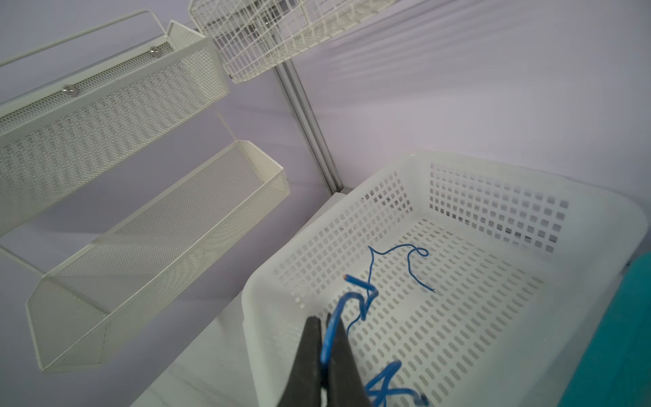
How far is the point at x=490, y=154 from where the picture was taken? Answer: 29.7 cm
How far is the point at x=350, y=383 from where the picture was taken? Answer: 6.1 cm
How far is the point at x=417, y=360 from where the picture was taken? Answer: 25.6 cm
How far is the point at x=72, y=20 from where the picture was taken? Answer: 29.5 cm
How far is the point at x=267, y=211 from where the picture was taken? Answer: 36.7 cm
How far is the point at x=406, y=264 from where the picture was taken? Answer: 34.5 cm
